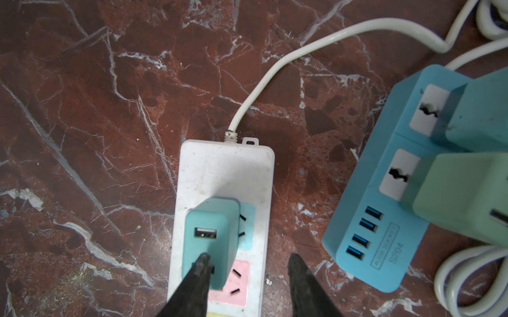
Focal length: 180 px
The blue power strip at (374, 233) would vanish from the frame earliest under a pan in which direction, left or right?
Left.

If a laser pointer's dot moved from the blue power strip at (374, 233) to the white power strip at (223, 168) on a screen displaying this picture, would it travel right or left?
Left.

From the camera's view, if a tape measure were pulled out from the gripper to reach the USB port at (352, 250), which way would it extend, right or left?
Right.

If a depth map placed the white power strip at (223, 168) at the distance where the teal plug at (210, 234) really is, would the mapped distance for the white power strip at (223, 168) be too low or too high?
Too low.

Once the photo is flipped left to right, which side of the frame holds the USB port at (352, 250), left or right?
Left.

